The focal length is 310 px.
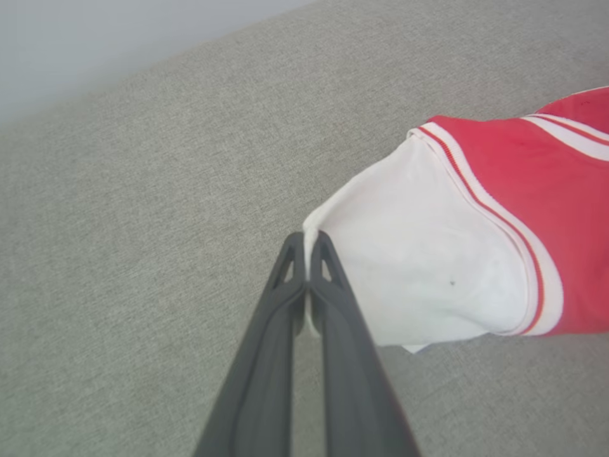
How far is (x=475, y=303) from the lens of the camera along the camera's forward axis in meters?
0.143

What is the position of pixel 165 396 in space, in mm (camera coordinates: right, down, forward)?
(-75, 91, 172)

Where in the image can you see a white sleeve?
(422, 266)

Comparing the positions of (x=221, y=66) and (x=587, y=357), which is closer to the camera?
(x=587, y=357)

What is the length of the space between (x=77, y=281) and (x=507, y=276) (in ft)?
0.811

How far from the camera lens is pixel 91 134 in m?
0.250

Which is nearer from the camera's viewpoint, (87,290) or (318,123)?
(87,290)

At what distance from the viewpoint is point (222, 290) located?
0.190m

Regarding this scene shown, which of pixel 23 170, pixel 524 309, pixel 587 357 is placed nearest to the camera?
pixel 524 309

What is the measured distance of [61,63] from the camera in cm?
36.7

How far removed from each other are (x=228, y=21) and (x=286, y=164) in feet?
1.045

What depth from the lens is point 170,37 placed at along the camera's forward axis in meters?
0.399

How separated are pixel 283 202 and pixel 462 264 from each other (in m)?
0.115

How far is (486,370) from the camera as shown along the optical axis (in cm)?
16.9

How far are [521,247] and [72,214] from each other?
280mm

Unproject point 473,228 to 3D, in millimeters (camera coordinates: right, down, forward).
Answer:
(85, 0, 152)

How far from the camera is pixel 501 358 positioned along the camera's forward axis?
0.171 meters

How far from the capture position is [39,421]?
0.172 meters
